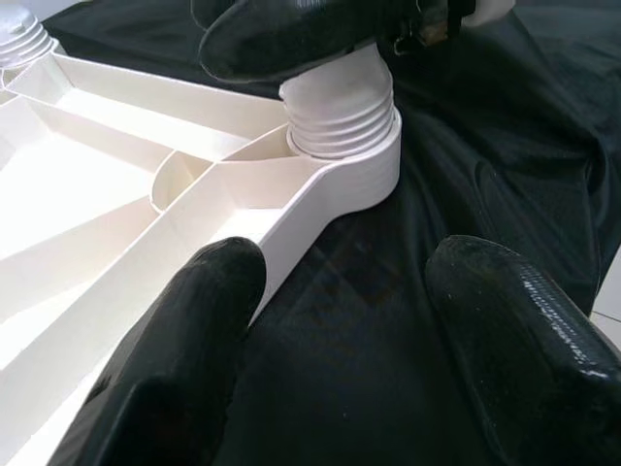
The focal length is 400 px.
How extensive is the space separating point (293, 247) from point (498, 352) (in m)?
0.12

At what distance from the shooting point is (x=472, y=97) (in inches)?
9.07

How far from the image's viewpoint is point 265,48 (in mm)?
112

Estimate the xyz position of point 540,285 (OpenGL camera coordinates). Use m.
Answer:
(0.039, -0.009, -0.066)

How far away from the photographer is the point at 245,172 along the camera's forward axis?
0.630ft

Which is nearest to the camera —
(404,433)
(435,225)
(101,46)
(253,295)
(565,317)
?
(565,317)

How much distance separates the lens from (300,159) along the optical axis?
0.18 metres

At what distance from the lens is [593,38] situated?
0.793ft

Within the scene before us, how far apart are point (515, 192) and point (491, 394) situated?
0.464ft

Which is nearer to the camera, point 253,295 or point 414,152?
point 253,295

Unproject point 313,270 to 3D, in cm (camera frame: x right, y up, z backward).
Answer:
(0.1, -1.8, -18.6)

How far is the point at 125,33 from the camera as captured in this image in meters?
0.36

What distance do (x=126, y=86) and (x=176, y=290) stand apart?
27.0 cm

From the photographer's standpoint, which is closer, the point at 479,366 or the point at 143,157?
the point at 479,366

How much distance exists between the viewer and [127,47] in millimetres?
348

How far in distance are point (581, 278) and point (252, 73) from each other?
14.7 centimetres

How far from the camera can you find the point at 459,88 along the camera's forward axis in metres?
0.23

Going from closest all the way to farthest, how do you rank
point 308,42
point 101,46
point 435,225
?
point 308,42 → point 435,225 → point 101,46

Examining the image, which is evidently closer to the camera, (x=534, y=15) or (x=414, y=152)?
(x=414, y=152)

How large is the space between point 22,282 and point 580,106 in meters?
0.29

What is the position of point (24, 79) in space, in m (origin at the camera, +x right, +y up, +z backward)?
(-0.219, 0.117, -0.302)

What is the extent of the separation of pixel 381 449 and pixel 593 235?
12.5 centimetres

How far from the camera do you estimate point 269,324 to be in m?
0.17
